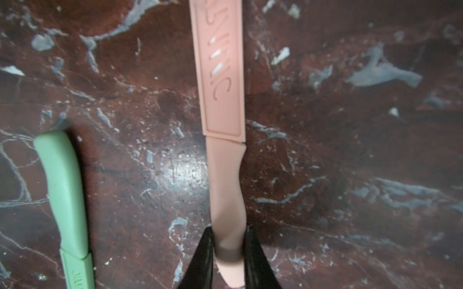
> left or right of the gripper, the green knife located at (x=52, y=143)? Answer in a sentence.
Relative to my fingers, the green knife is on my left.
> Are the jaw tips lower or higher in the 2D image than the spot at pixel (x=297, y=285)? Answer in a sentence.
The jaw tips are higher in the 2D image.
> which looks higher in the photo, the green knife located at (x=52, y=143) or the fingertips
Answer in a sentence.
The green knife located at (x=52, y=143) is higher in the photo.
